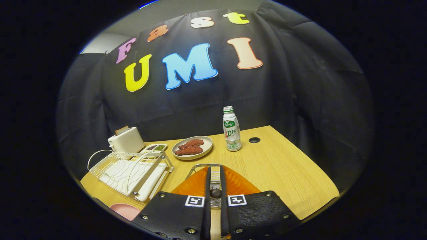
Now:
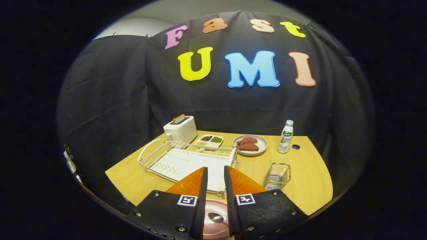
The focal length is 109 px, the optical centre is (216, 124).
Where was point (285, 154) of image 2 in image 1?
[237, 152]
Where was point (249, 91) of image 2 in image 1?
[187, 89]
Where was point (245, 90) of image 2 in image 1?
[183, 88]
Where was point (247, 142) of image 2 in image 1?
[191, 145]
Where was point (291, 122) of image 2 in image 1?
[229, 107]
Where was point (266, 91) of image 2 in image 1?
[205, 84]
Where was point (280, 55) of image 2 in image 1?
[216, 45]
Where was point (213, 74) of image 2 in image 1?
[153, 80]
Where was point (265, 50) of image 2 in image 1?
[200, 44]
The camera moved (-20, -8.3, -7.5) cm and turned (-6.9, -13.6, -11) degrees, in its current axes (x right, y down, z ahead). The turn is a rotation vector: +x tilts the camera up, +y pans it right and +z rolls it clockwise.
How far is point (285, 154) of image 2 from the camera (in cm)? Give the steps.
Same point in image 1: (237, 152)
Lens distortion: too large to triangulate
Depth by eye ≈ 48.6 cm
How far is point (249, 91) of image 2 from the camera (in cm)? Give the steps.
Same point in image 1: (187, 89)
Lens distortion: too large to triangulate
Depth by eye ≈ 68.0 cm
